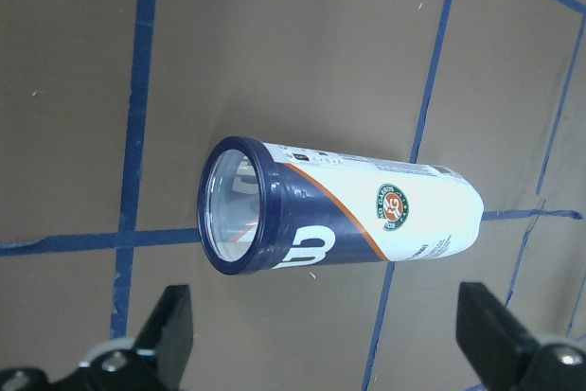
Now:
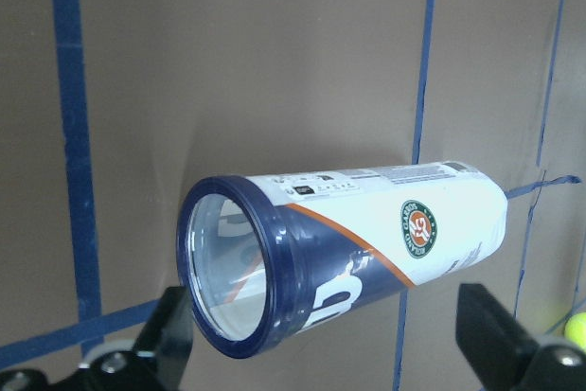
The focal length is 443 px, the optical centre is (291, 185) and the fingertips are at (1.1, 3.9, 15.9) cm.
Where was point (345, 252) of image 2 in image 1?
[325, 208]
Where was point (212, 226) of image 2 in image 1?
[229, 177]
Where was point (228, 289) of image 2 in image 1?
[235, 228]
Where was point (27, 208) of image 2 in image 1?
[96, 137]
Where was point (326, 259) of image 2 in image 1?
[308, 210]
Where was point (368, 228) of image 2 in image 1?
[347, 195]
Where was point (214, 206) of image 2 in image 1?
[233, 162]
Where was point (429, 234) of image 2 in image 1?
[400, 213]
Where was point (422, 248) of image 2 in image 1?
[392, 223]
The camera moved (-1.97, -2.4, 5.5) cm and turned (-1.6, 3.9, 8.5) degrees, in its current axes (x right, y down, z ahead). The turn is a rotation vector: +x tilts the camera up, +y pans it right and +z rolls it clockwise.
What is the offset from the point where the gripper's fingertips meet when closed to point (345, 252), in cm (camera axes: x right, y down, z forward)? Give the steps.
In image 1: (325, 208)
Lens distortion: small
With the camera's turn undone = (325, 208) rotated by (1.6, -3.9, -8.5) degrees = (297, 193)
Disparity in y = 193 − 252 = -59 px
Pixels from centre = 193 − 185 = 8 px
Depth = (focal length × move down − pixels from centre × move ahead) ÷ disparity = (443 × (-2.4) − 8 × 5.5) ÷ (-59) = (-1063.2 − 44) ÷ (-59) = -1107.2 ÷ (-59) = 18.8 cm
Right of the camera = (x − centre x) × depth ÷ focal length = (345 − 291) × 18.8 ÷ 443 = 2.3 cm
Down from the camera = (y − centre y) × depth ÷ focal length = (252 − 185) × 18.8 ÷ 443 = 2.8 cm
Offset = (right, down, depth) − fingertips = (2.3, 2.8, 18.8) − (1.1, 3.9, 15.9) = (1.2, -1.1, 2.9) cm
If I closed now, would that point be between the fingertips? no
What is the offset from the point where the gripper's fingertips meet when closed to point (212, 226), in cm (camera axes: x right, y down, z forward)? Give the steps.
In image 1: (229, 177)
Lens distortion: small
With the camera's turn undone = (229, 177) rotated by (1.6, -3.9, -8.5) degrees = (197, 176)
Disparity in y = 176 − 226 = -50 px
Pixels from centre = 176 − 185 = -9 px
Depth = (focal length × move down − pixels from centre × move ahead) ÷ disparity = (443 × (-2.4) − (-9) × 5.5) ÷ (-50) = (-1063.2 − (-49.5)) ÷ (-50) = -1013.7 ÷ (-50) = 20.3 cm
Right of the camera = (x − centre x) × depth ÷ focal length = (212 − 291) × 20.3 ÷ 443 = -3.6 cm
Down from the camera = (y − centre y) × depth ÷ focal length = (226 − 185) × 20.3 ÷ 443 = 1.9 cm
Offset = (right, down, depth) − fingertips = (-3.6, 1.9, 20.3) − (1.1, 3.9, 15.9) = (-4.7, -2.0, 4.4) cm
If I closed now, would that point be between the fingertips? no
